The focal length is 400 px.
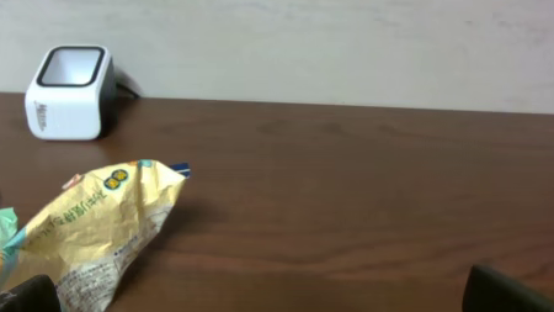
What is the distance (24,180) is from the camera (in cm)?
40.4

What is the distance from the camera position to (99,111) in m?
0.46

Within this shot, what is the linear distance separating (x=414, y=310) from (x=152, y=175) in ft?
0.71

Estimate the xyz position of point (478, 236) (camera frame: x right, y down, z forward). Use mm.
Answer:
(182, 73, 371)

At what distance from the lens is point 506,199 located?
42.4 cm

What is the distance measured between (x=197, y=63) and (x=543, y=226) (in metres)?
0.46

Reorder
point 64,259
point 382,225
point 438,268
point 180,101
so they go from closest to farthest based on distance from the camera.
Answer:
point 64,259 < point 438,268 < point 382,225 < point 180,101

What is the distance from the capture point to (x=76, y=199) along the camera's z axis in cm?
25.1

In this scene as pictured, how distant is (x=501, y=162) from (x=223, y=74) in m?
0.38

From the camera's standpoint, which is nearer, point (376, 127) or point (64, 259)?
point (64, 259)

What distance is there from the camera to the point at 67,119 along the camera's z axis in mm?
459

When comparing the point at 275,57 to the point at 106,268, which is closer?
the point at 106,268

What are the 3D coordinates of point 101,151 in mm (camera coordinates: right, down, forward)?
(-209, -6, 461)

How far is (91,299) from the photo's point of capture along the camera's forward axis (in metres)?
0.26

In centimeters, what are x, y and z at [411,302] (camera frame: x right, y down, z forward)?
(10.0, 10.9, 30.1)

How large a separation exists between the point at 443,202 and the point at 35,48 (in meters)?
0.58

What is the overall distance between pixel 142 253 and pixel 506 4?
552 millimetres

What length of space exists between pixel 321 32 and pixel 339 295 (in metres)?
0.38

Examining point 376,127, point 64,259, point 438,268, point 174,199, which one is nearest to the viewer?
point 64,259

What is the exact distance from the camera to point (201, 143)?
1.614 feet

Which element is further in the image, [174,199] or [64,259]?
[174,199]

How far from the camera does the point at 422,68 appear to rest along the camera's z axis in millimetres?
592

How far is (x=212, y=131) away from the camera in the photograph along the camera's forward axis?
519 millimetres
